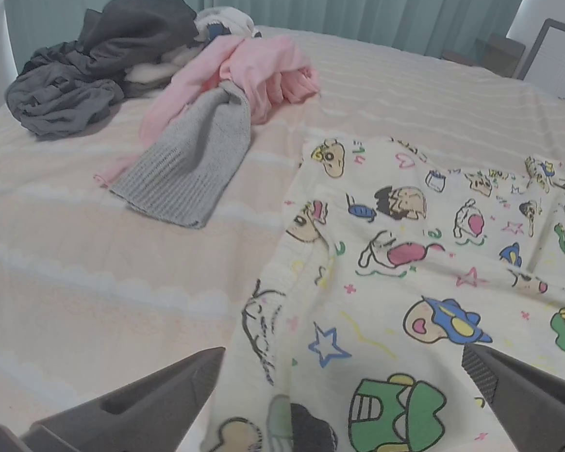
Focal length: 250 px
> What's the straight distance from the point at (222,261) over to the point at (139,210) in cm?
8.4
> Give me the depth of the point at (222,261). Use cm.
17.5
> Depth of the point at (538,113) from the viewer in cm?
44.6
